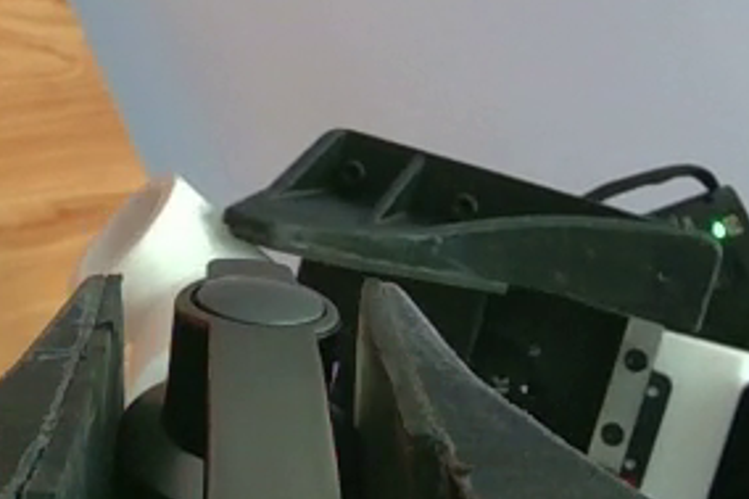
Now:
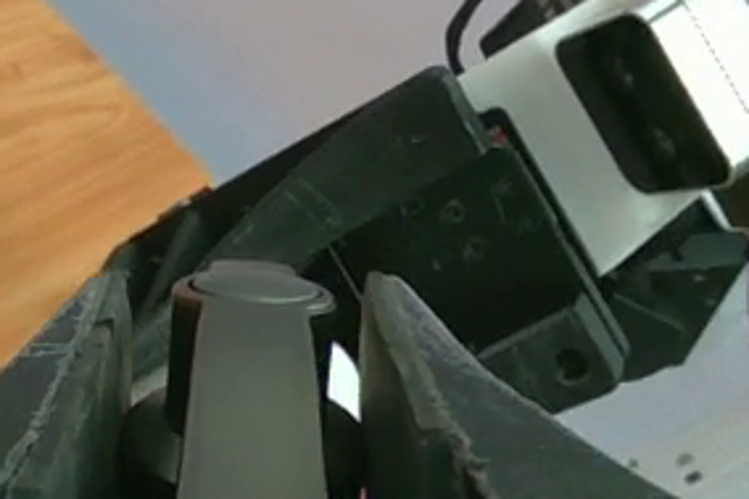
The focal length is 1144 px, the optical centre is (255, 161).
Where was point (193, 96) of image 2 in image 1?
[142, 78]
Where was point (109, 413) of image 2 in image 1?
on the gripper
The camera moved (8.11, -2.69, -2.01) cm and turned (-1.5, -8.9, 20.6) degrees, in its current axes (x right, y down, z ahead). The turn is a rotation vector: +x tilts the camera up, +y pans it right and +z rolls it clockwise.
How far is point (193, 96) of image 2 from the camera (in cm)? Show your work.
Same point in image 1: (142, 78)
Lens distortion: small
Corrected for the turn = (142, 78) rotated by (1.5, 8.9, -20.6) degrees = (289, 62)
Disparity in x = 289 - 193 = 96 px
Pixels from centre = 289 - 255 = 34 px
Depth = (focal length * move right - pixels from centre * move ahead) / disparity = (1144 * 8.11 - 34 * (-2.01)) / 96 = (9277.84 - (-68.34)) / 96 = 9346.18 / 96 = 97.4 cm
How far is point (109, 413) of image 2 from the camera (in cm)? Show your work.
Same point in image 1: it moves with the camera, so can't triangulate
Estimated depth ≈ 12.7 cm
